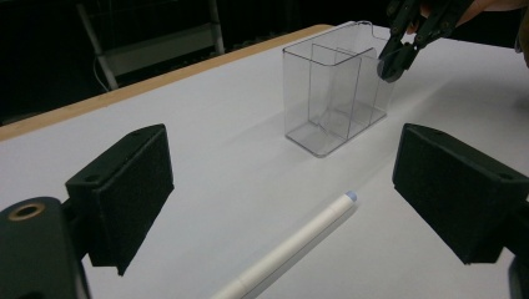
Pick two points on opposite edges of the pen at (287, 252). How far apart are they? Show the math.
Actual size ≈ 1.8 cm
Endpoints: (281, 244), (295, 262)
Size in pixels = √((295 − 281)² + (262 − 244)²) = 23 px
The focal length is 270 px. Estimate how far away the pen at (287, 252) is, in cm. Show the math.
Depth = focal length × actual size ÷ size in pixels = 270 × 1.8 ÷ 23 = 21.1 cm
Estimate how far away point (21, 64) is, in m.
1.57
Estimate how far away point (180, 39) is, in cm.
174.5
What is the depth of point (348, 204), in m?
0.23
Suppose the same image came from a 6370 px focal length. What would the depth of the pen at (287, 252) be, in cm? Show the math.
Depth = focal length × actual size ÷ size in pixels = 6370 × 1.8 ÷ 23 = 498.5 cm
